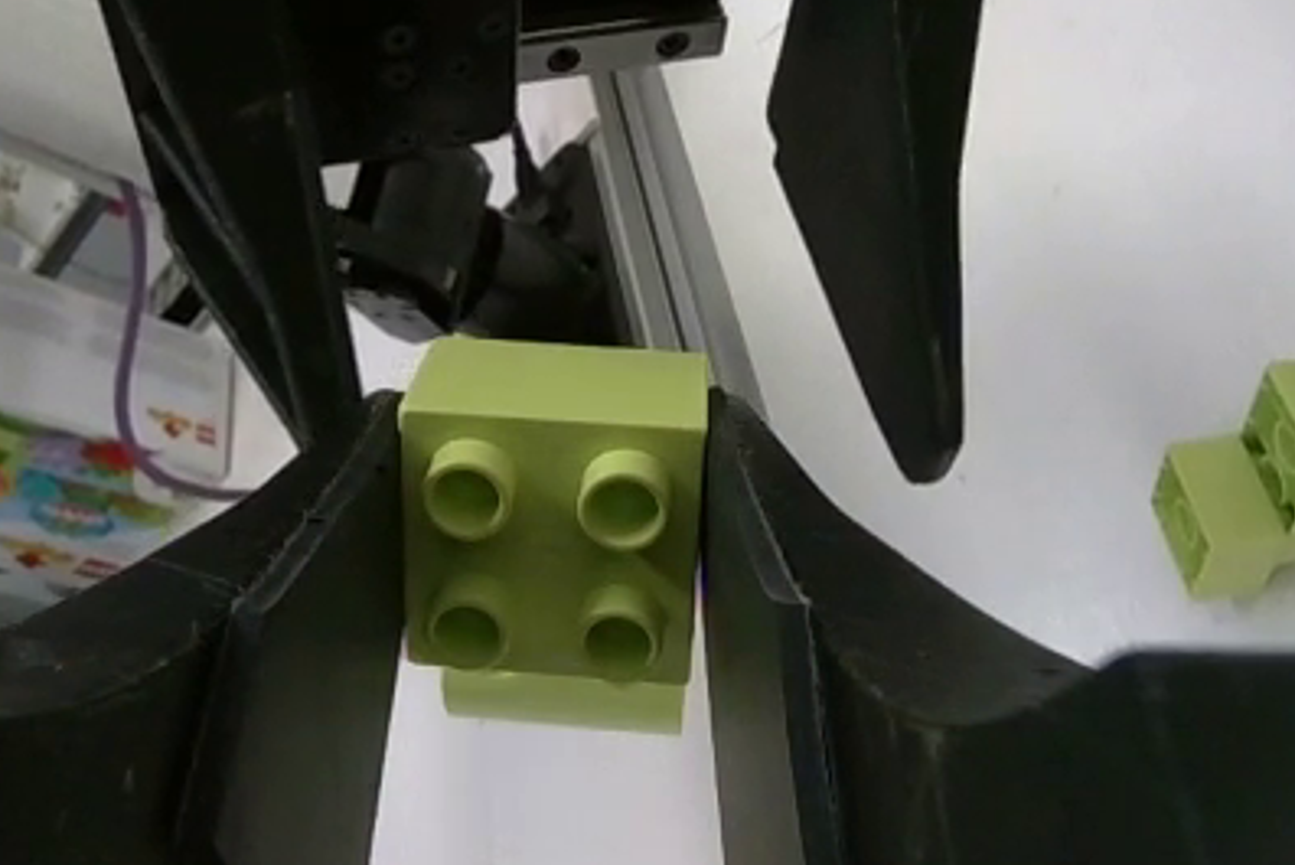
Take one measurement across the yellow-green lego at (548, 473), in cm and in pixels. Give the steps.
Actual size ≈ 3.4 cm
Edges: (536, 674), (557, 348)
Size in pixels = √((557 − 536)² + (674 − 348)²) = 327 px
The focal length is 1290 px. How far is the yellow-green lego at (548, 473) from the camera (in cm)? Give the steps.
Distance from the camera = focal length × actual size / size in pixels = 1290 × 3.4 / 327 = 13.4 cm
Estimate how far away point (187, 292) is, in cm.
113.4
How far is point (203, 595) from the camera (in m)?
0.085
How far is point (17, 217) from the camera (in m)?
1.485
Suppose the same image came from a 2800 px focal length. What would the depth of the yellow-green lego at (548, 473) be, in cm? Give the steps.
Distance from the camera = focal length × actual size / size in pixels = 2800 × 3.4 / 327 = 29.1 cm
